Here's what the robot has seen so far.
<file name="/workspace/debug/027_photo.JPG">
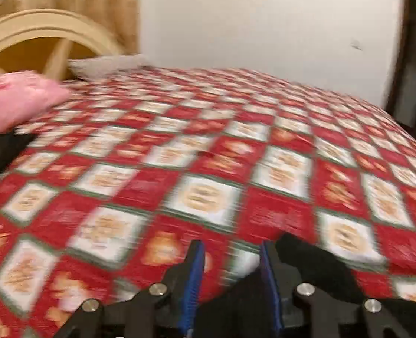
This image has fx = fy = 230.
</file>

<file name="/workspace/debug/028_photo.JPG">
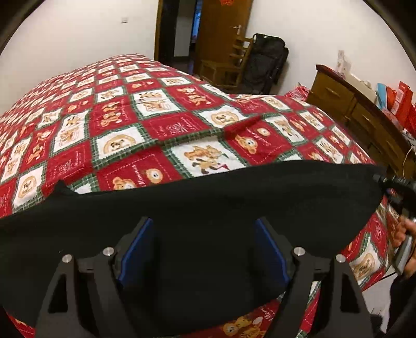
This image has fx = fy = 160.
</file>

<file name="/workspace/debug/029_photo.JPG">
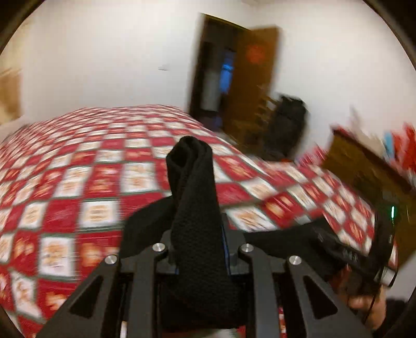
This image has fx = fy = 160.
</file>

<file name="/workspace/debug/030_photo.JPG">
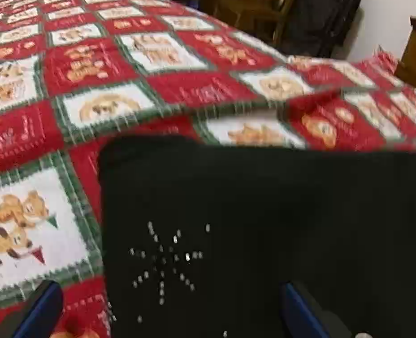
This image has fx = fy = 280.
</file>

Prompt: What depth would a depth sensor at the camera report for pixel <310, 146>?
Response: about 0.24 meters

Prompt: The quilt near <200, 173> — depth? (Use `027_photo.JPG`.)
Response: about 0.34 meters

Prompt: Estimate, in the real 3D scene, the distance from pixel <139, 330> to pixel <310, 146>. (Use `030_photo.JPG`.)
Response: about 0.20 meters

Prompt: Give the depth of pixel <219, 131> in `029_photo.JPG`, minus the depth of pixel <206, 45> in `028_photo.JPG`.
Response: 1.18 meters

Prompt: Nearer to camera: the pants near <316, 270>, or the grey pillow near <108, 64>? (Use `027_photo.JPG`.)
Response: the pants

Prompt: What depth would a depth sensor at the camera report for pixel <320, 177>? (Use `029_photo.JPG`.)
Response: about 0.51 meters

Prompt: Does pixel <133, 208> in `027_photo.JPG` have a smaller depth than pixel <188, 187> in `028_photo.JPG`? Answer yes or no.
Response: no

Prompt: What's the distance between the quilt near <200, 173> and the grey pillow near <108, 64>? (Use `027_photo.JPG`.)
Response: about 1.35 meters

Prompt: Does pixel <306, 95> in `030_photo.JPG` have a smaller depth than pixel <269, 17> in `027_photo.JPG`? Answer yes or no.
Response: yes

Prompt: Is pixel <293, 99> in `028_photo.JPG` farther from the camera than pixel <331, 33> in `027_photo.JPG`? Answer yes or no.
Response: no

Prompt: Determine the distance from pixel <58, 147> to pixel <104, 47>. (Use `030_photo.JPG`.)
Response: about 0.21 meters

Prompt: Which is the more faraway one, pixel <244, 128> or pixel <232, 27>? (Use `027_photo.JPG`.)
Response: pixel <232, 27>

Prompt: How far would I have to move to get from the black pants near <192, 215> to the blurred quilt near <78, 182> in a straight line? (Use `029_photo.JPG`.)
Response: about 0.39 meters

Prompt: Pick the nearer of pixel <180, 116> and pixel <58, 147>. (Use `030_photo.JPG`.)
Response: pixel <58, 147>

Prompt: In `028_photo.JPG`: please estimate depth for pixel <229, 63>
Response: about 1.65 meters

